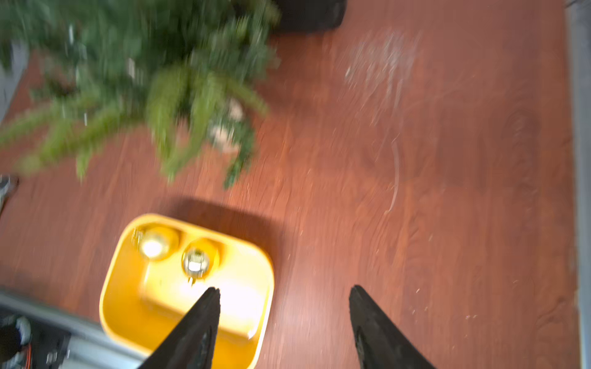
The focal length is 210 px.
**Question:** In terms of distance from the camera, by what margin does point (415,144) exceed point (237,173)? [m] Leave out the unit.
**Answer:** 0.137

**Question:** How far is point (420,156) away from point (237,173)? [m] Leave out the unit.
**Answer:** 0.302

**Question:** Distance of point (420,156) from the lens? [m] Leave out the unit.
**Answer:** 0.339

